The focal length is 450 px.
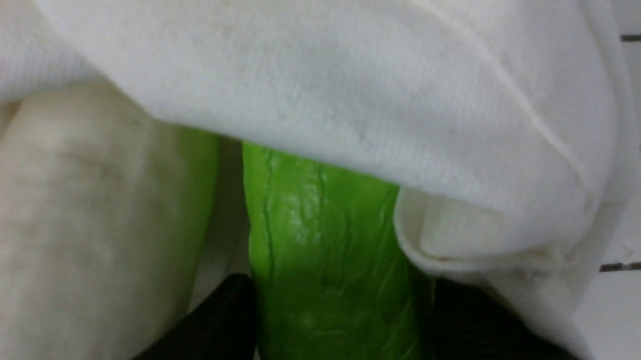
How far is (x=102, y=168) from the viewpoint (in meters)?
0.09

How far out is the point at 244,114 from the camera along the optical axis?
0.07m

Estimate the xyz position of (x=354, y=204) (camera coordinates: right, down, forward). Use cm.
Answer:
(0.7, 0.4, 9.6)

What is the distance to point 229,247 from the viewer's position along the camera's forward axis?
5.78 inches

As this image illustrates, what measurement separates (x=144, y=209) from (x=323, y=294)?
1.62 inches

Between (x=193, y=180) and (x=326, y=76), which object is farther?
(x=193, y=180)

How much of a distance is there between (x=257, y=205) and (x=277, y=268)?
0.046 feet

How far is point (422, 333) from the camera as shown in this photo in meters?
0.09

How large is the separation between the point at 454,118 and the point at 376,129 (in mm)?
14

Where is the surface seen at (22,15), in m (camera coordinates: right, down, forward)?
(-0.050, -0.029, 0.077)

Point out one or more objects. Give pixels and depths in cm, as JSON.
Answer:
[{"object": "pale radish", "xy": [75, 225], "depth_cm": 8.6}, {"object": "bright green cucumber", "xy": [326, 240], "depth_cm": 9.5}]

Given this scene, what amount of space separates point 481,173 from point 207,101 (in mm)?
49

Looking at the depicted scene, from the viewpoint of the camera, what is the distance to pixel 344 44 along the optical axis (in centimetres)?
7.5

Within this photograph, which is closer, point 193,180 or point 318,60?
point 318,60

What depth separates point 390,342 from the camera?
9.6 centimetres

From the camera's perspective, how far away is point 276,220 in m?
0.10

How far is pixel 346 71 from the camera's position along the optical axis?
0.07 metres
